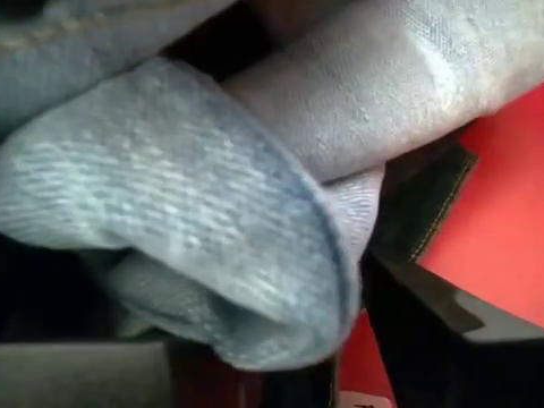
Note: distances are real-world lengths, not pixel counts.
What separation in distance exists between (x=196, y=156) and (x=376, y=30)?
0.050m

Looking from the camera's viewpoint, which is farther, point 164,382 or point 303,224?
point 303,224

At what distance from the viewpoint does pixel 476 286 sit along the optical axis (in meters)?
0.184

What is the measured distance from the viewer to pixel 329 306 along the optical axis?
6.2cm

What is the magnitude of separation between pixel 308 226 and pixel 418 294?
29 millimetres

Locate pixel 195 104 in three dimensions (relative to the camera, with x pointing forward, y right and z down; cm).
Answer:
(6.2, -1.3, -1.7)

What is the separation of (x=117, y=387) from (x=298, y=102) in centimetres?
6.1

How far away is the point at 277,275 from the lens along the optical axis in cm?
6.1

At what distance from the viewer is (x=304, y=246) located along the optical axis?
0.200 feet

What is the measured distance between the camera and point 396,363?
0.082 m

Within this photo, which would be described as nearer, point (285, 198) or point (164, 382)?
point (164, 382)

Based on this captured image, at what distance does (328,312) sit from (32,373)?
42 mm

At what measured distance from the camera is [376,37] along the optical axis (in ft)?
0.260

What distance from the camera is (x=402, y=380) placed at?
79 millimetres

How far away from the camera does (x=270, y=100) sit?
0.250 ft

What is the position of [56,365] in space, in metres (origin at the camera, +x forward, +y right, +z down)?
(0.034, -0.020, 0.015)

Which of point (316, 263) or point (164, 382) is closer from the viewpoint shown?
point (164, 382)

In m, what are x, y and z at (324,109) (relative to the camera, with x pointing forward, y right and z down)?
(0.078, 0.011, -0.020)

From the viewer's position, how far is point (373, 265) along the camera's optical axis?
0.305 ft
